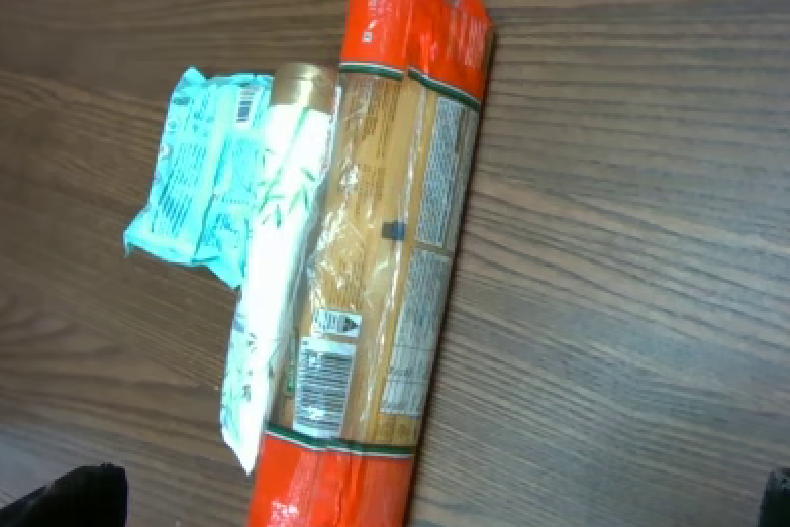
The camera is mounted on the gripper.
Query: From the image, estimate how long the barcode at (324, 380) really is.
[1] 44 mm
[2] 21 mm
Result: 1
Query: What is the distance between the camera and the barcode at (324, 380)?
[1] 636 mm
[2] 2755 mm
[3] 1324 mm
[4] 306 mm
Result: 4
Query: What's the minimum gripper opening that fits around the barcode at (324, 380)?
[1] 23 mm
[2] 13 mm
Result: 1
Query: From where this photo was taken, how far away is the teal packet at (188, 229)?
[1] 380 mm
[2] 733 mm
Result: 1
